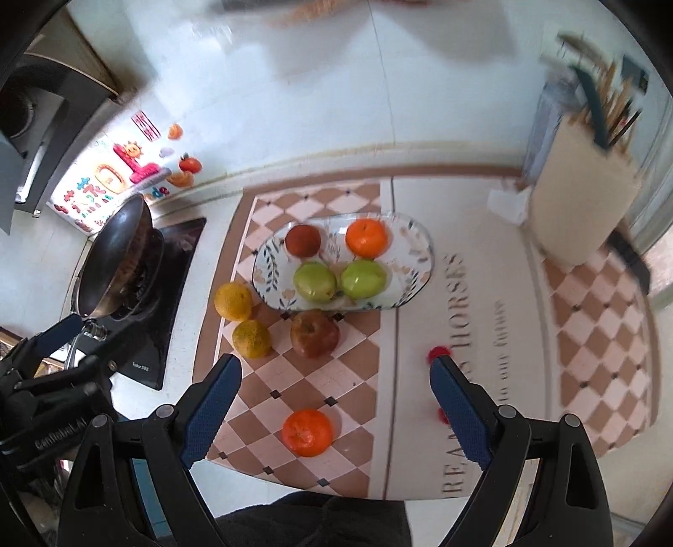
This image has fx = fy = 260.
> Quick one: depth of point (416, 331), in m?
0.34m.
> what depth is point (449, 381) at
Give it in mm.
90mm.
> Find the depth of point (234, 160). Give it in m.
0.49m.
